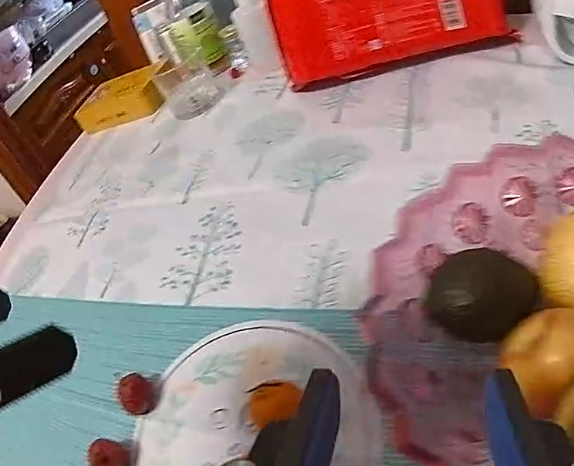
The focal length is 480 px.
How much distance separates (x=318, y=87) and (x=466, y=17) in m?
0.210

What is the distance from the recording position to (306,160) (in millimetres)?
498

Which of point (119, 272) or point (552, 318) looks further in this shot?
point (119, 272)

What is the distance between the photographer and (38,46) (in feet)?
4.848

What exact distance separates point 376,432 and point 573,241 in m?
0.174

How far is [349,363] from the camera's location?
32.3 centimetres

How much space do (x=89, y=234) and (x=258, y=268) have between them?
288mm

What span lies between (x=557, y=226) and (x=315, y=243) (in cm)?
21.0

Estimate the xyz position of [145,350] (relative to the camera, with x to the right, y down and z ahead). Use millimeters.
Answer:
(-133, 103, 409)

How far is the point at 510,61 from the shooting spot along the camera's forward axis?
49.7cm

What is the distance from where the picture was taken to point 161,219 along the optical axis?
0.531m

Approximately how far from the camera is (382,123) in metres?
0.496

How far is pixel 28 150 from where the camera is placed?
1.397 m

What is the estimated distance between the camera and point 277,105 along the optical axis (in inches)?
23.81

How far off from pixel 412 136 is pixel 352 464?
1.056ft

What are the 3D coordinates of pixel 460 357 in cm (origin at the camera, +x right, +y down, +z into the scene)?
(10.3, 7.6, 26.4)

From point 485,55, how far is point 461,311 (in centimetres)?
41.5

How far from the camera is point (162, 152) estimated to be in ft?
2.101

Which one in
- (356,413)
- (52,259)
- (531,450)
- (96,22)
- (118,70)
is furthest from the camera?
(118,70)

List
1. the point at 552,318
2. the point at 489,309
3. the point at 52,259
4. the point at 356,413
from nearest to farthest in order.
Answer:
the point at 552,318 → the point at 489,309 → the point at 356,413 → the point at 52,259

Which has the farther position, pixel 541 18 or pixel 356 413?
pixel 541 18

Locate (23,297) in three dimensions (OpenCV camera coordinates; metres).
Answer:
(-0.362, 0.077, 0.561)
